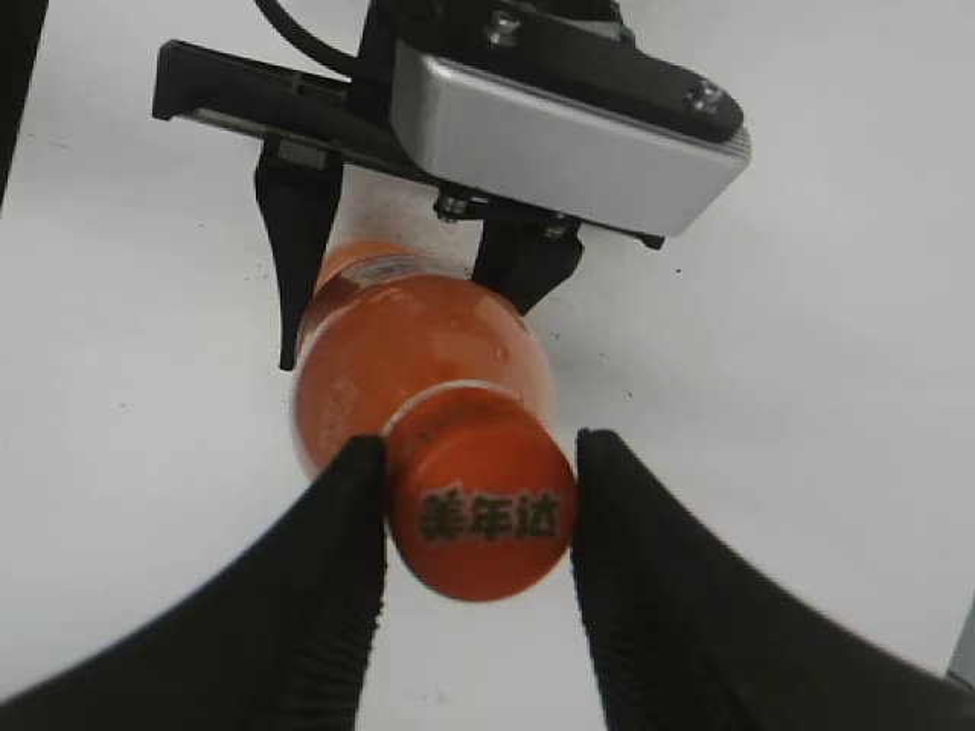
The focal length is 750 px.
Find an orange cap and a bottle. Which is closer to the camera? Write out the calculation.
Orange cap: at (482, 483), depth ≈ 10.9 cm
Bottle: at (415, 357), depth ≈ 13.9 cm
Compare the depths: 10.9 < 13.9
Closer to the camera: orange cap
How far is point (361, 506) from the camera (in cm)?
9.9
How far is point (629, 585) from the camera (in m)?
0.087
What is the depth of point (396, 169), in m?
0.221
